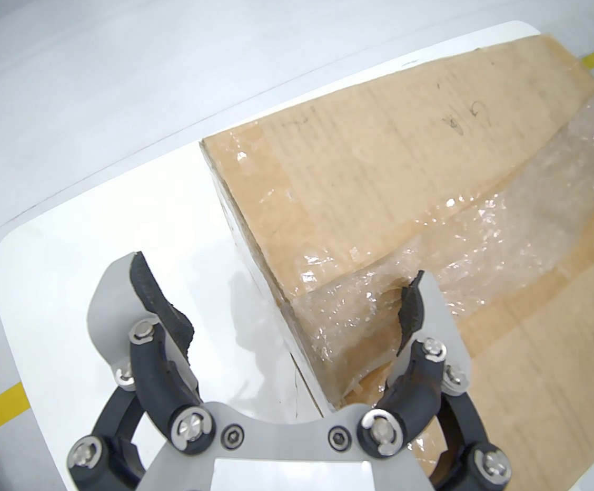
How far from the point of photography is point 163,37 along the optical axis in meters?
1.209

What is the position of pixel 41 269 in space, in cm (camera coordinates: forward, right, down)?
(24.3, -27.6, 2.5)

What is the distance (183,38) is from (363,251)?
63.54 inches

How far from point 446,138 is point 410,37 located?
1666 millimetres

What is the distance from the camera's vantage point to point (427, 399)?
0.068m

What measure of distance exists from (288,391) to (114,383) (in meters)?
0.171

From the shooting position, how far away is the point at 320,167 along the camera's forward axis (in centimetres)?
13.4

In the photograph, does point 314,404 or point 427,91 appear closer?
point 427,91

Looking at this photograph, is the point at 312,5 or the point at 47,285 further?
the point at 312,5

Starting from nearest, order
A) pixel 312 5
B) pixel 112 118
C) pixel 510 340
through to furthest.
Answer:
1. pixel 510 340
2. pixel 112 118
3. pixel 312 5

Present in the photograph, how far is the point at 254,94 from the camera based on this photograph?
1.143 metres

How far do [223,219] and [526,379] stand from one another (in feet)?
0.901

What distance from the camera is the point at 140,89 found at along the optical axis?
1.099 metres

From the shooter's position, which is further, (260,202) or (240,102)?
(240,102)

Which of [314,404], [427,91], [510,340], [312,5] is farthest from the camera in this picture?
[312,5]

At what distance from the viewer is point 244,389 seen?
234 millimetres

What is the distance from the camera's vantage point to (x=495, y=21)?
4.926 feet

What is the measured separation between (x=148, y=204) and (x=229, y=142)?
0.204m

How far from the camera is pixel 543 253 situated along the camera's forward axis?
0.449 ft

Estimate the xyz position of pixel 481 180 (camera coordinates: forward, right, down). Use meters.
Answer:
(0.148, 0.105, -0.037)

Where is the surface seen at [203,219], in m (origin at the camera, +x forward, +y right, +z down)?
(0.283, -0.106, -0.029)

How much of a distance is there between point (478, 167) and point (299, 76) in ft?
4.229

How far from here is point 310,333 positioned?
108 millimetres
